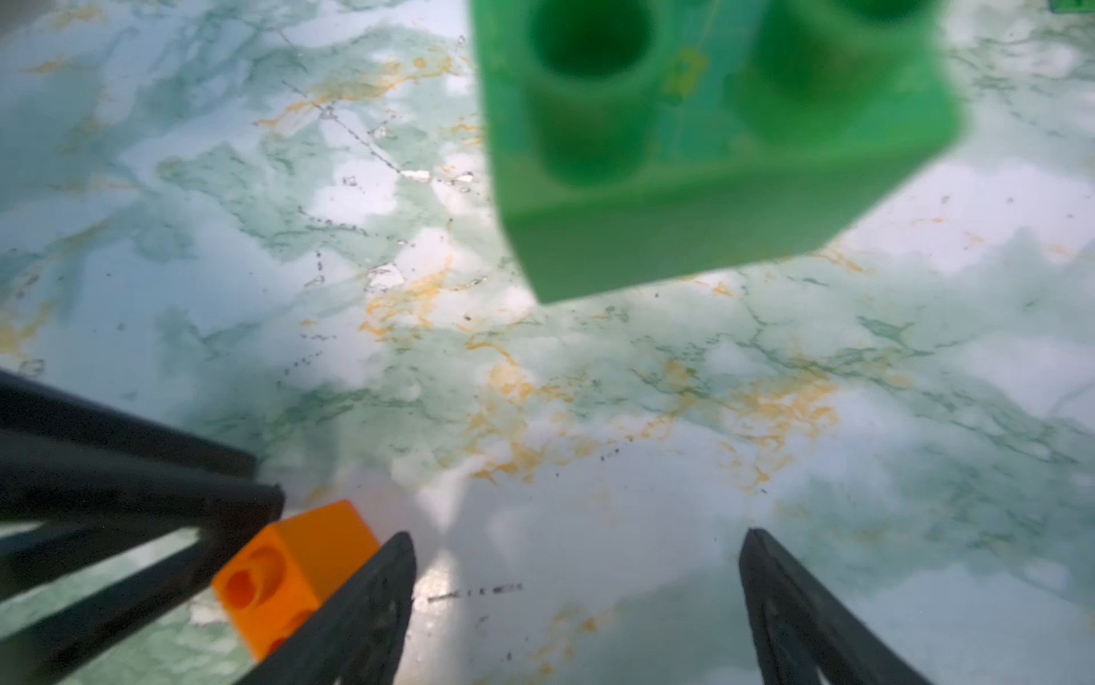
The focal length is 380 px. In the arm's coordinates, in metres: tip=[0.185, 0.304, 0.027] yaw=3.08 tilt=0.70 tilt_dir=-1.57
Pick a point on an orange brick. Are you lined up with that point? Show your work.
Orange brick: at (296, 563)
Spot straight below the gripper: (574, 535)
Error right in the picture: about -0.062 m
Error up in the picture: about -0.001 m
Picture right, in the arm's axes = (cos(yaw), sin(yaw)) = (cos(3.08), sin(3.08)) = (-0.998, 0.062)
Picture up, in the arm's axes = (-sin(yaw), cos(yaw)) = (-0.062, -0.998)
Move = error right * picture right + error up * picture up = -0.062 * (-0.998, 0.062) + (-0.001) * (-0.062, -0.998) = (0.062, -0.003) m
New position = tip + move = (0.185, 0.304) + (0.062, -0.003) = (0.247, 0.301) m
Distance to move = sqrt(0.062^2 + (-0.003)^2) = 0.062 m
Lined up (within 0.02 m)? 0.062 >= 0.02, so no
